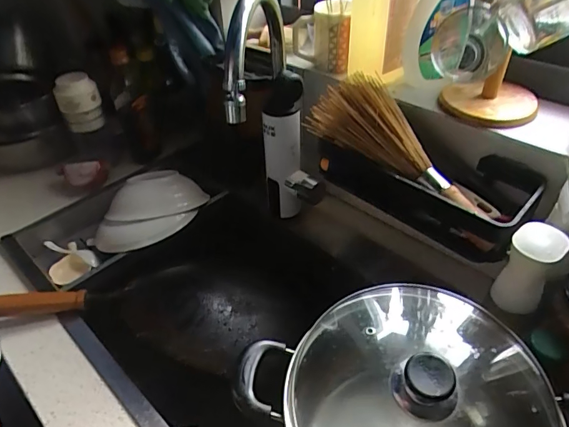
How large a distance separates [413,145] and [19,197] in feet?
2.53

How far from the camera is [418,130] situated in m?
0.63

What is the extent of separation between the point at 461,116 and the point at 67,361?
637mm

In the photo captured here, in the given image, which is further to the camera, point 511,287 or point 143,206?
point 143,206

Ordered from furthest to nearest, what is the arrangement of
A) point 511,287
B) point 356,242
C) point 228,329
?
1. point 356,242
2. point 228,329
3. point 511,287

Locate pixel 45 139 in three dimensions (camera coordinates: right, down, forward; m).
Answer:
(-0.523, -0.161, 0.942)

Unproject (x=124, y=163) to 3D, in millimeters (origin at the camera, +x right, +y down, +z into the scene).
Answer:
(-373, -117, 1005)

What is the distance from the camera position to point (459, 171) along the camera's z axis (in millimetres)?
645

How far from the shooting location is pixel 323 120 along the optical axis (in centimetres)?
62.5

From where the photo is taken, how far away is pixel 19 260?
758 mm

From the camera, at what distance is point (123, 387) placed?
1.853ft

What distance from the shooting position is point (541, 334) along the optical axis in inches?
18.93

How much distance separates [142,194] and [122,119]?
0.24 meters

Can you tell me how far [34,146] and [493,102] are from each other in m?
0.91

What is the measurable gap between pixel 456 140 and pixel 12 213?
2.650ft

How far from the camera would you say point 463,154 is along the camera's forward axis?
2.047ft

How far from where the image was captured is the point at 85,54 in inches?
38.20

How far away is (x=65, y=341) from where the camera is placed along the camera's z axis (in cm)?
62.8

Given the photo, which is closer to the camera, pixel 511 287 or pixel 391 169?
pixel 511 287

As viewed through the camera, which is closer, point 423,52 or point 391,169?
point 391,169

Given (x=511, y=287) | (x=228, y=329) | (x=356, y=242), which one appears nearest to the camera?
(x=511, y=287)

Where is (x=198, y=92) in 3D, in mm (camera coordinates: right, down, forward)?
(-178, -252, 899)

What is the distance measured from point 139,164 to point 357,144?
599mm
